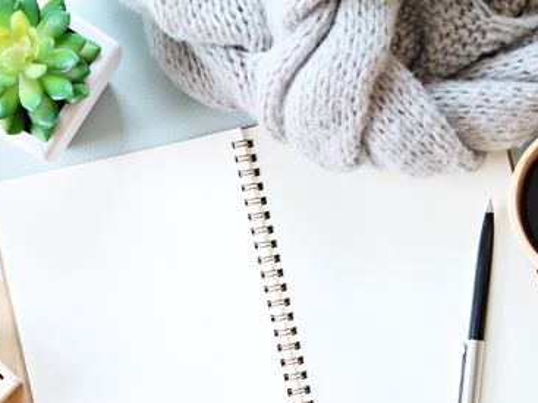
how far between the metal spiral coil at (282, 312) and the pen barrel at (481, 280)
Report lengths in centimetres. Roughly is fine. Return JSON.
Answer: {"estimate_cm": 11}
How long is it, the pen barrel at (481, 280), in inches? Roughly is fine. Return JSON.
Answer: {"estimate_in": 3}
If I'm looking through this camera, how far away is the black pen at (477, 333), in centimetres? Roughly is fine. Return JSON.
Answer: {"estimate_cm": 79}
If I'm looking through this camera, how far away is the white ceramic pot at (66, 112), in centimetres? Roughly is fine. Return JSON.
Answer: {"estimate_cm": 76}
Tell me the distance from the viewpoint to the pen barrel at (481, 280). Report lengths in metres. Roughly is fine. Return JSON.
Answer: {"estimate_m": 0.79}
